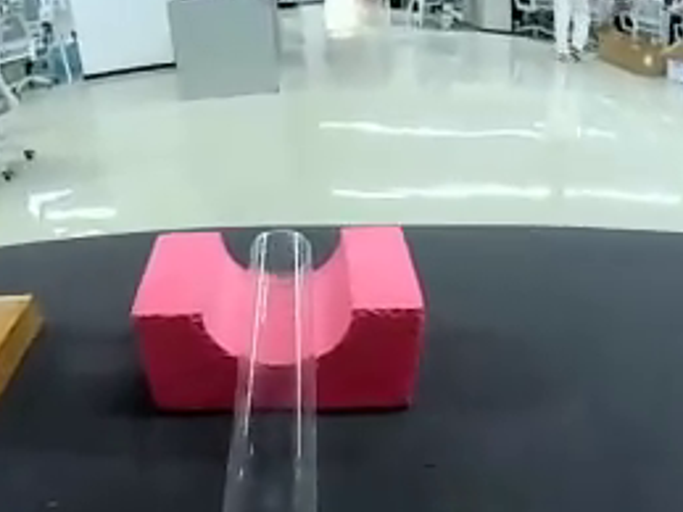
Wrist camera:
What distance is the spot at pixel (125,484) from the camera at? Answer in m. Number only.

0.14

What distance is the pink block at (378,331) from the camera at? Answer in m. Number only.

0.15

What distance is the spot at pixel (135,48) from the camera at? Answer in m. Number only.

4.58

